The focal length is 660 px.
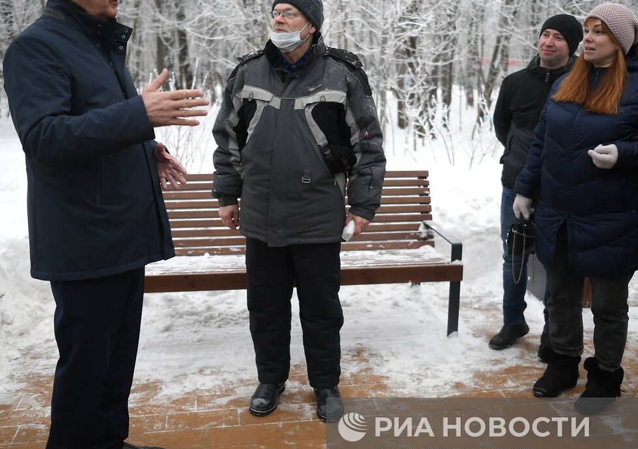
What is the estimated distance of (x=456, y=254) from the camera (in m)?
4.43

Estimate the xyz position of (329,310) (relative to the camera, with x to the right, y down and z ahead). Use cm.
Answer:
(6, 45, 346)

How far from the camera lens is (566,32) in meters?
3.86

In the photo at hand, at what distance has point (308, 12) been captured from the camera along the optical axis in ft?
10.6

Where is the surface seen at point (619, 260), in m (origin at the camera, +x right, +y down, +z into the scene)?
(1.52, 0.18, 3.30)

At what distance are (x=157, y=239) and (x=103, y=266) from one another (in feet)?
0.88

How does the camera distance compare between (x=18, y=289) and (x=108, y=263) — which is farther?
(x=18, y=289)

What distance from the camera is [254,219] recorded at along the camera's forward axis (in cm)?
335

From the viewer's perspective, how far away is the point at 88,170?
8.06 ft

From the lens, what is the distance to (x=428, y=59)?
10.7 meters

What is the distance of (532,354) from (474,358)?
406mm

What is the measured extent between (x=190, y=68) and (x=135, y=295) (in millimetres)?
18866

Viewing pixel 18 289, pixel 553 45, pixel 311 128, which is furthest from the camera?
pixel 18 289

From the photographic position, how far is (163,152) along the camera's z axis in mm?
2899

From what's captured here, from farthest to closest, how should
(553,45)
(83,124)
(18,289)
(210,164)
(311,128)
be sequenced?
(210,164), (18,289), (553,45), (311,128), (83,124)

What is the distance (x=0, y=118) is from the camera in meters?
15.6

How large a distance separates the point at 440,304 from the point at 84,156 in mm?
3523

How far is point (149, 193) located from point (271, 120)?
823mm

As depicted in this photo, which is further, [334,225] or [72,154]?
[334,225]

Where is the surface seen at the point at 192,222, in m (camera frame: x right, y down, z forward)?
(-0.92, -0.01, 4.78)

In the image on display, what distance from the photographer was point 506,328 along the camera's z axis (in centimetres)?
443

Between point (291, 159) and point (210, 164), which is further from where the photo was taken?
point (210, 164)

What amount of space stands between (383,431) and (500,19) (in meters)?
11.5
